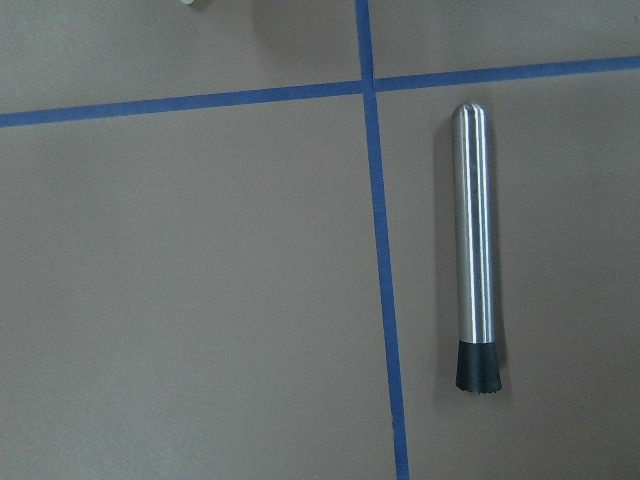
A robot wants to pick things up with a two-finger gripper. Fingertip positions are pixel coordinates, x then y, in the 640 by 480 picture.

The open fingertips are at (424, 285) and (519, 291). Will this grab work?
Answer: Yes

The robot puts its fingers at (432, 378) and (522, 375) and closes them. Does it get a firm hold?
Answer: No

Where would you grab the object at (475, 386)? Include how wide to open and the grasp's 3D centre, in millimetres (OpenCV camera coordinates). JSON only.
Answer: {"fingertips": [[439, 247], [500, 246]], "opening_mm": 46, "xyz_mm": [113, 3, 351]}

